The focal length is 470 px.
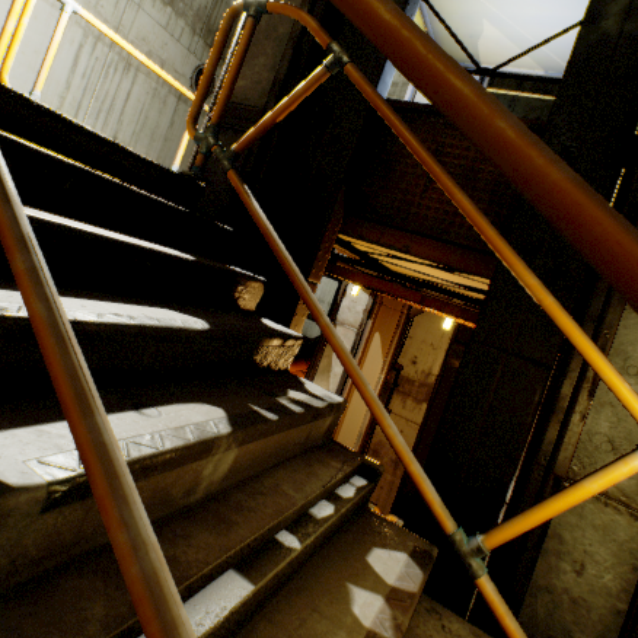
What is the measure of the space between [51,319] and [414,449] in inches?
347

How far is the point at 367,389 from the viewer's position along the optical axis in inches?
101

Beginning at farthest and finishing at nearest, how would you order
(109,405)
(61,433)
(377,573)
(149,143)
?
(149,143), (377,573), (109,405), (61,433)

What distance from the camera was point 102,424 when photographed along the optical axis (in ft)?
3.48

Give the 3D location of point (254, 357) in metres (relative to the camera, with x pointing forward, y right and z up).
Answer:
(2.47, -0.34, -0.19)

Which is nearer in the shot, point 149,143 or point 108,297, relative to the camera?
point 108,297

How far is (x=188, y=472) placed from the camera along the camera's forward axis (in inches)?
59.6

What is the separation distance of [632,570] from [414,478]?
1.13m

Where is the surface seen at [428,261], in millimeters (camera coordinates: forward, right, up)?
(3719, 872, 480)

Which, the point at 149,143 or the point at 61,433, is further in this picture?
the point at 149,143

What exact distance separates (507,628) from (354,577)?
802mm

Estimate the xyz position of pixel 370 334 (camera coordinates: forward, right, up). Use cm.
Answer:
(713, 77, -19)

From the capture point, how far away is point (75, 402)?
3.48 ft

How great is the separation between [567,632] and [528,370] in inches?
51.4

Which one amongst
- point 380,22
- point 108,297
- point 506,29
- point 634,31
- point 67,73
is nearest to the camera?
point 380,22

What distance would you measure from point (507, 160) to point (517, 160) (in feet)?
0.06

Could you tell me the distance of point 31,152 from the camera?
178cm

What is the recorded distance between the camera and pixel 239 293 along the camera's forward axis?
2812mm

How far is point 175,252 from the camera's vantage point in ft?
7.57

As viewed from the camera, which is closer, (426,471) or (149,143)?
(426,471)

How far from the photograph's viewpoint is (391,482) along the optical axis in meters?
9.61

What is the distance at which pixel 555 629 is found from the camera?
259 cm

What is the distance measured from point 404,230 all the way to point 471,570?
7.44ft
